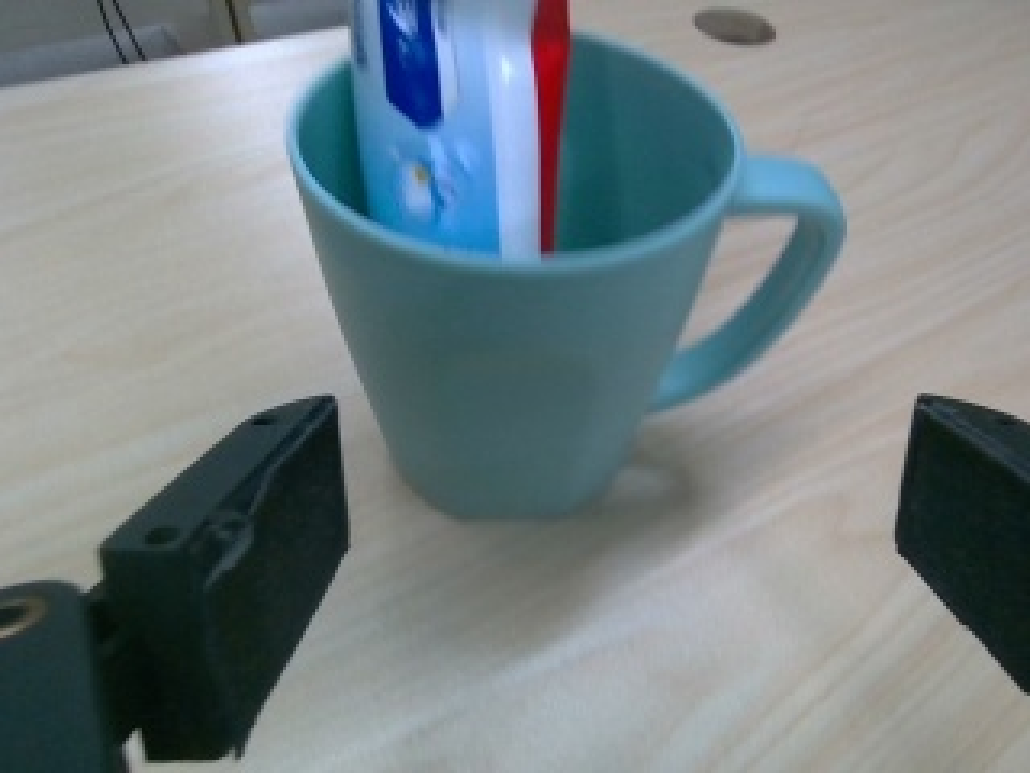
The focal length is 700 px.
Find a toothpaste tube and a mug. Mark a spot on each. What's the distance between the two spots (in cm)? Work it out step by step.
Toothpaste tube: pixel (461, 59), depth ~ 13.3 cm
Mug: pixel (516, 359), depth ~ 13.9 cm
Difference across the image ~ 5.8 cm
Depth difference = 13.9 - 13.3 = 0.6 cm
Distance = sqrt(difference across the image**2 + depth difference**2) = sqrt(5.8**2 + 0.6**2) = 5.8 cm
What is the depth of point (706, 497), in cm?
20.6
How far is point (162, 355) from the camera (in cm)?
22.1
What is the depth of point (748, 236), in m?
0.284
